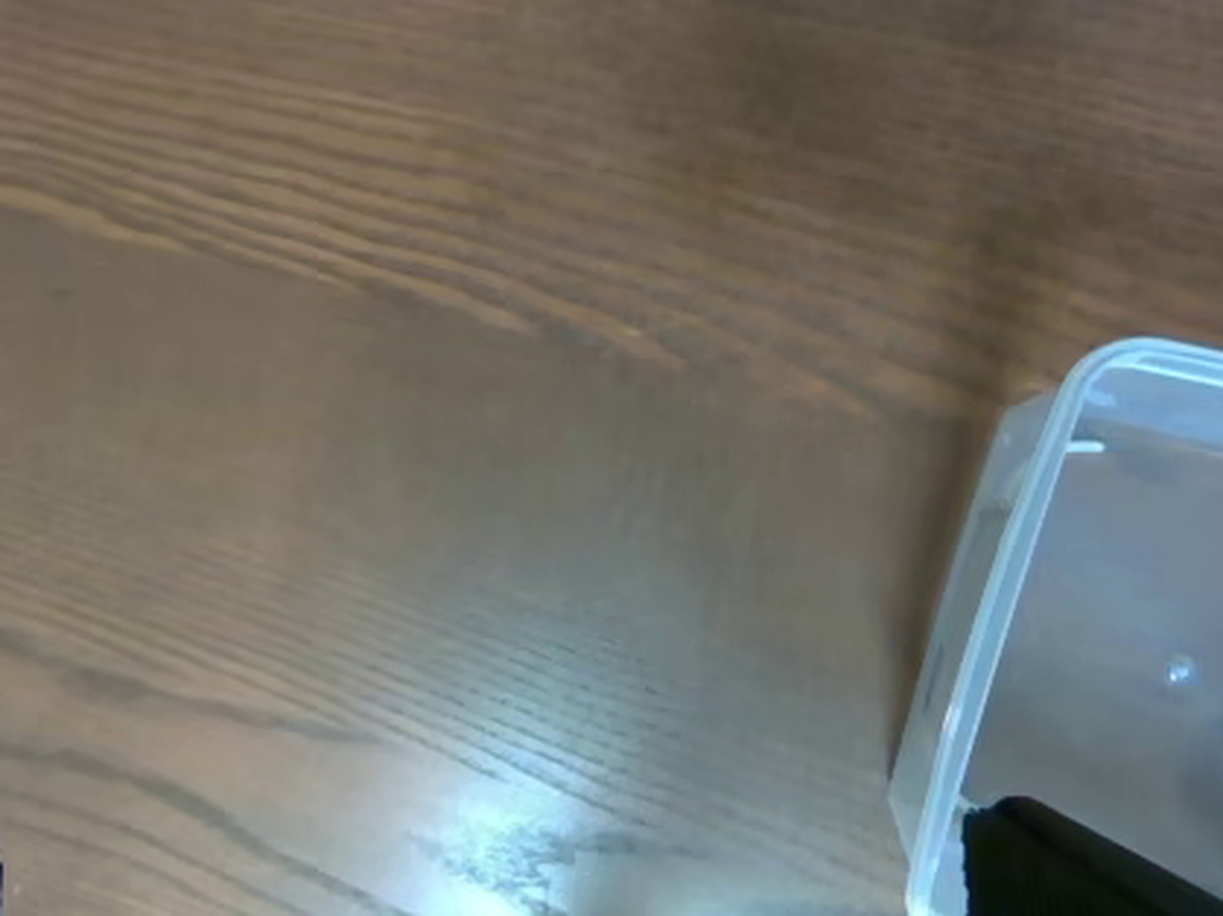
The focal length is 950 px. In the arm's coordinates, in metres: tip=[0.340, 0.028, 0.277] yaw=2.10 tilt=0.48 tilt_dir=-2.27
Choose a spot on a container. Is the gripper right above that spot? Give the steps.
Container: at (1195, 555)
Where the gripper would land: (632, 589)
Offset right in the image: about 0.205 m
Offset up in the image: about 0.017 m
Image right, in the arm's axes = (cos(yaw), sin(yaw)) = (cos(2.10), sin(2.10)) = (-0.505, 0.863)
Image up, in the arm's axes = (-sin(yaw), cos(yaw)) = (-0.863, -0.505)
Move = offset right * image right + offset up * image up = 0.205 * (-0.505, 0.863) + 0.017 * (-0.863, -0.505) = (-0.118, 0.168) m
Target = tip + move = (0.340, 0.028) + (-0.118, 0.168) = (0.222, 0.196) m
Distance to move = sqrt((-0.118)^2 + 0.168^2) = 0.205 m
Lined up (within 0.02 m)? 0.205 >= 0.02, so no
